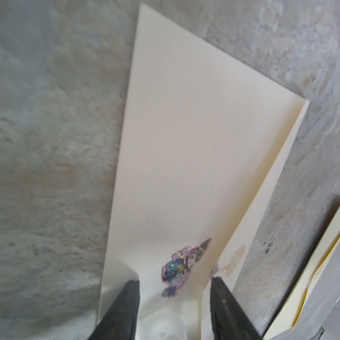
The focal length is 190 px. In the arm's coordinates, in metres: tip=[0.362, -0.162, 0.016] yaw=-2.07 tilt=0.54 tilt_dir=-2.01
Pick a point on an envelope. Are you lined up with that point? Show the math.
Envelope: pixel (190, 147)
Spot straight below the gripper: (161, 274)
Offset right in the image ≈ 0.016 m
Offset up in the image ≈ 0.062 m
Image right, in the arm's axes = (cos(yaw), sin(yaw)) = (cos(-2.07), sin(-2.07)) = (-0.479, -0.878)
Image up, in the arm's axes = (-sin(yaw), cos(yaw)) = (0.878, -0.479)
Move = offset right · image right + offset up · image up = 0.016 · (-0.479, -0.878) + 0.062 · (0.878, -0.479) = (0.047, -0.044) m
New position = tip + move = (0.362, -0.162) + (0.047, -0.044) = (0.409, -0.206) m
Length of the move = √(0.047² + (-0.044)²) = 0.064 m
Lined up (within 0.02 m)? 0.064 ≥ 0.02, so no
